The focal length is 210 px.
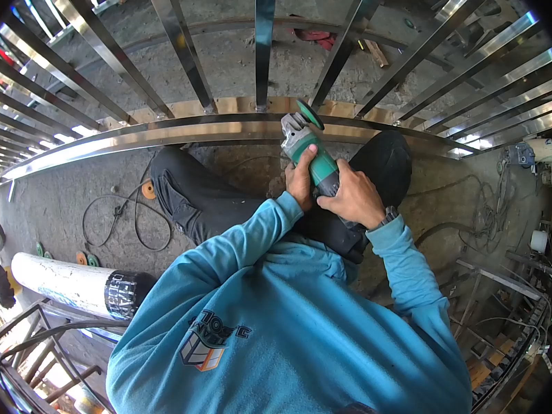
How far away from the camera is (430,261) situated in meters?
0.835

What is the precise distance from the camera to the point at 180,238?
76.4 cm

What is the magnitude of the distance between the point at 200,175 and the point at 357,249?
0.437 m

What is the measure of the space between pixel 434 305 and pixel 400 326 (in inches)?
3.28

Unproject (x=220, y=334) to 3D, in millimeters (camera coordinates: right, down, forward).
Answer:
(-68, 157, 221)

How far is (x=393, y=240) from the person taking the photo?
30.8cm

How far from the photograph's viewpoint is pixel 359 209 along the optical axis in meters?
0.338

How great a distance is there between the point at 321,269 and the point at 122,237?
814 mm

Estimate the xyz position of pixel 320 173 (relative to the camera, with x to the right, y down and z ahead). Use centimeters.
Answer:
(8.4, -6.3, 39.6)

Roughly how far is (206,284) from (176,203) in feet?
0.849

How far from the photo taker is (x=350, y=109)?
48.8 cm

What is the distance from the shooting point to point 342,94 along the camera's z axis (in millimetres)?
759

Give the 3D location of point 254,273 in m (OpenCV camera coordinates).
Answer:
(-0.042, 0.132, 0.405)

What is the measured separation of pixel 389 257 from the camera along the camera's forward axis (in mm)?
329

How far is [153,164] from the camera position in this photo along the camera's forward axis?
1.830 ft

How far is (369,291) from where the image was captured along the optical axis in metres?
0.821

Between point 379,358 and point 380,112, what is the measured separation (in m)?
0.786
